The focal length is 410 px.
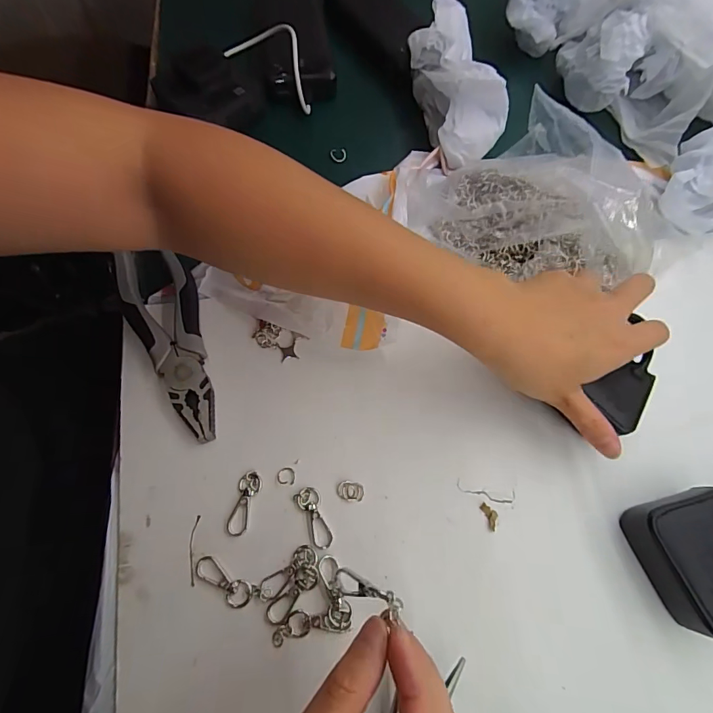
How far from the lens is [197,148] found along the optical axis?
0.216 meters

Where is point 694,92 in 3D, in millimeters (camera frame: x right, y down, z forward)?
(322, -251, 392)

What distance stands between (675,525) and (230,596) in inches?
11.16

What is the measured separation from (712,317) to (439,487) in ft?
0.936

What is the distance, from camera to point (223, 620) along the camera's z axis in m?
0.255

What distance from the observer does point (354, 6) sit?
0.446 meters

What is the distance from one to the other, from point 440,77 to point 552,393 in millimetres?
294

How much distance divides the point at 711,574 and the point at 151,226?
389 mm

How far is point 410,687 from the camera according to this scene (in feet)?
0.521

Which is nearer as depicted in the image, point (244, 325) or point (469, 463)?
point (469, 463)

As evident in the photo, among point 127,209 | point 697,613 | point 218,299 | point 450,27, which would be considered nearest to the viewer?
point 127,209

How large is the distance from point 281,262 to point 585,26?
435mm

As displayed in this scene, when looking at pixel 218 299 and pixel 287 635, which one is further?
pixel 218 299

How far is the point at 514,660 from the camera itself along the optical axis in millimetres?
259

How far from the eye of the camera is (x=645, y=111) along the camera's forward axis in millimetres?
465

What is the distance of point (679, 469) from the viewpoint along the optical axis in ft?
0.998

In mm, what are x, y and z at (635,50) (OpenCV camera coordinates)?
(252, -275, 371)

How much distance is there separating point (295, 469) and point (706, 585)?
263 millimetres

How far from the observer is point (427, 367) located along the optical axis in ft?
1.055

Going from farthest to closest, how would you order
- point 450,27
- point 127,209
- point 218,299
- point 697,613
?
1. point 450,27
2. point 218,299
3. point 697,613
4. point 127,209

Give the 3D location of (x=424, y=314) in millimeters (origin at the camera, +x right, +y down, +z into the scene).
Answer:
(40, -24, 241)

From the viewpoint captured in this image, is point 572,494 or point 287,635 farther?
point 572,494

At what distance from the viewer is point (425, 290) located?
0.765 feet
